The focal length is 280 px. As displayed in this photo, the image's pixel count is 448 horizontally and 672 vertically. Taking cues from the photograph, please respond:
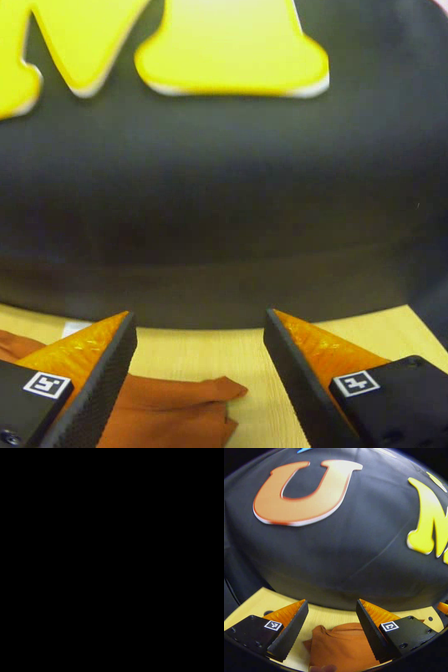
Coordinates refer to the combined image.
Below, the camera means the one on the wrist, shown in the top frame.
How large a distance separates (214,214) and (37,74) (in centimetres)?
23.5

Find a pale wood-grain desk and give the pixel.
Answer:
(266, 437)

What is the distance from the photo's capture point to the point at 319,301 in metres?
0.354

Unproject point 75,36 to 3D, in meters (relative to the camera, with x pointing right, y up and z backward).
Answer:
(-0.130, 0.193, -0.155)

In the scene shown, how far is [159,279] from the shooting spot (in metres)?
0.295

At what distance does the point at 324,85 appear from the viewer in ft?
0.640

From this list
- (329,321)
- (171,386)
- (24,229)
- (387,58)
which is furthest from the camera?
(329,321)

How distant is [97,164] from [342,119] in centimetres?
22.7

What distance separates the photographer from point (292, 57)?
183 millimetres

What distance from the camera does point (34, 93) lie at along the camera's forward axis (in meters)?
0.173

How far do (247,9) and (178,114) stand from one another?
5.14 inches

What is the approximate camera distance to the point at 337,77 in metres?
0.192

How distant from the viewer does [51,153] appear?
0.657 feet

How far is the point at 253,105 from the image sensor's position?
0.656 feet

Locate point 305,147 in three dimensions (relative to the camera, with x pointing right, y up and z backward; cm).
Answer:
(7.3, 7.5, -22.0)

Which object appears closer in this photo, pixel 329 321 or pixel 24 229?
pixel 24 229

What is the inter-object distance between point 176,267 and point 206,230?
6.5 centimetres

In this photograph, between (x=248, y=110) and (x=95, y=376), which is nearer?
(x=95, y=376)
